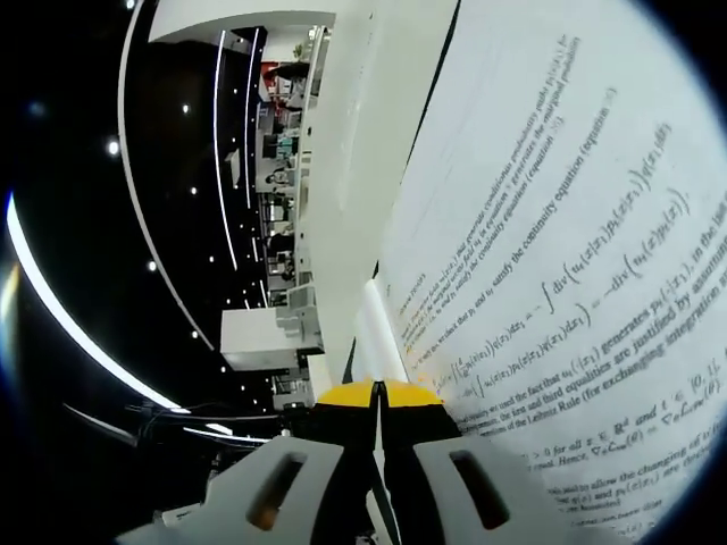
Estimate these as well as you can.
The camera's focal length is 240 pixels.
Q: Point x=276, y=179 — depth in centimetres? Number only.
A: 509.2
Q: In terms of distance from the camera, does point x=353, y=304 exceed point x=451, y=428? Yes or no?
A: Yes
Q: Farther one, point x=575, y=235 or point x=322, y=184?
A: point x=322, y=184
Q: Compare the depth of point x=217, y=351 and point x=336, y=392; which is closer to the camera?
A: point x=336, y=392
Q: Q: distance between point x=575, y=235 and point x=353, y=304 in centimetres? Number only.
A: 23.0
